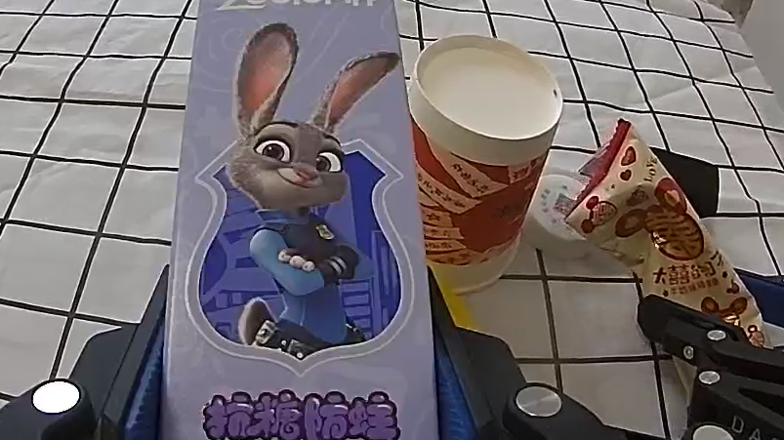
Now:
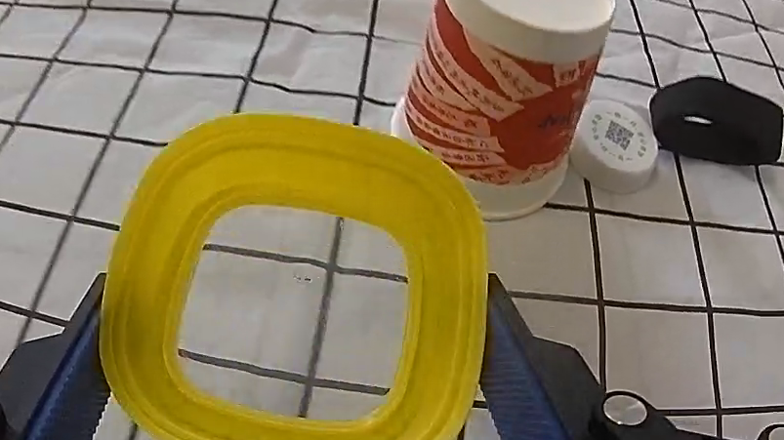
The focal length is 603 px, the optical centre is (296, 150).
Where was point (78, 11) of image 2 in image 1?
[53, 103]
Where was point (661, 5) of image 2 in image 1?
[602, 69]
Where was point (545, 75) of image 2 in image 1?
[500, 175]
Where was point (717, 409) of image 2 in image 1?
out of view
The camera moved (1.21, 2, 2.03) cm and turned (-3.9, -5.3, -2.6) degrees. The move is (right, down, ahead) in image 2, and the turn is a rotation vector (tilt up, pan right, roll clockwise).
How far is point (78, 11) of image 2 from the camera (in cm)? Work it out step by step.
Same point in image 1: (53, 103)
Lens distortion: too large to triangulate
Estimated depth ~ 28.1 cm
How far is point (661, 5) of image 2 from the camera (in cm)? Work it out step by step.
Same point in image 1: (602, 69)
Lens distortion: too large to triangulate
Estimated depth ~ 28.7 cm
